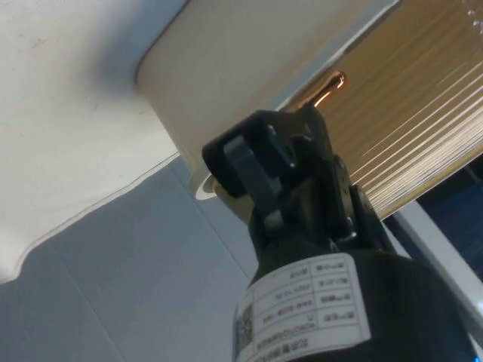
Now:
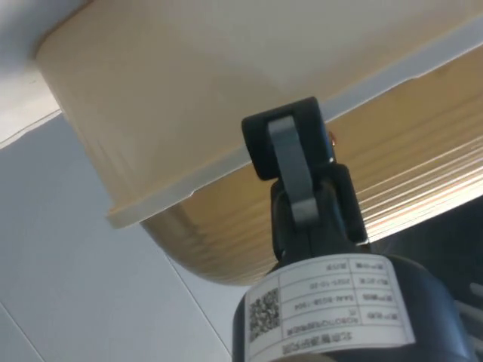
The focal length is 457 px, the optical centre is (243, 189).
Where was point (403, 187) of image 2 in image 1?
[423, 117]
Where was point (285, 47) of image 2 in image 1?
[297, 14]
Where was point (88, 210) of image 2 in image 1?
[206, 283]
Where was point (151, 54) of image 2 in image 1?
[209, 48]
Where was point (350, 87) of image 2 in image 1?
[346, 26]
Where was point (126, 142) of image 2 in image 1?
[197, 118]
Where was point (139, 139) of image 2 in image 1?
[205, 113]
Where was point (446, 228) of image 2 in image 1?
out of view
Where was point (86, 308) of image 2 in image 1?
out of view
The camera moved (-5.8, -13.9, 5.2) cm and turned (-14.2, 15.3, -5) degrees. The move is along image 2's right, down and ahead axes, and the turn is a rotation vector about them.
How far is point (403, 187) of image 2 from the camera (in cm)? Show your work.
In image 1: (423, 117)
Lens distortion: small
With the camera's turn undone = (423, 117) rotated by (14.2, -15.3, 5) degrees = (310, 14)
Parallax in y = 14 − 187 = -173 px
Pixels from centre = 14 − 189 = -175 px
Depth = (focal length × move down − pixels from centre × move ahead) ÷ parallax = (457 × (-13.9) − (-175) × 5.2) ÷ (-173) = (-6352.3 − (-910)) ÷ (-173) = -5442.3 ÷ (-173) = 31.5 cm
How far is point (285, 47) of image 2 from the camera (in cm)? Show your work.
In image 1: (297, 14)
Lens distortion: small
With the camera's turn undone = (297, 14) rotated by (14.2, -15.3, 5) degrees = (195, -132)
Parallax in y = -132 − 47 = -179 px
Pixels from centre = -132 − 189 = -321 px
Depth = (focal length × move down − pixels from centre × move ahead) ÷ parallax = (457 × (-13.9) − (-321) × 5.2) ÷ (-179) = (-6352.3 − (-1669.2)) ÷ (-179) = -4683.1 ÷ (-179) = 26.2 cm
